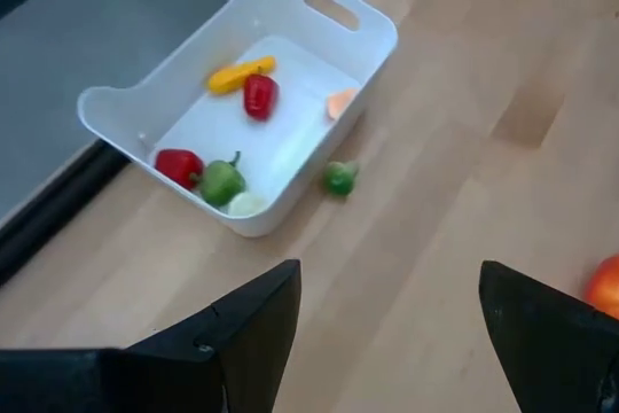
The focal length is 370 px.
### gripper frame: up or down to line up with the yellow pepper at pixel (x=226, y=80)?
up

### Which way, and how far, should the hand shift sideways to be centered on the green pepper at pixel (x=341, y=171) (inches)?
1.1 in to the left

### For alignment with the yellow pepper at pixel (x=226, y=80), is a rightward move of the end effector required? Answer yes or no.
no

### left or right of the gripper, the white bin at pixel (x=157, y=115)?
left

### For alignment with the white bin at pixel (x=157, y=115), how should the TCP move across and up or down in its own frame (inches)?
6.8 in to the left and 1.0 in up

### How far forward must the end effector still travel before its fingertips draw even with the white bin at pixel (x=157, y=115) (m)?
0.204 m

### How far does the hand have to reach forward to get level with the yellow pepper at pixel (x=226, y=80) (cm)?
24.0 cm

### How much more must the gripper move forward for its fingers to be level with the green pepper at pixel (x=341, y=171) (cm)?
20.0 cm

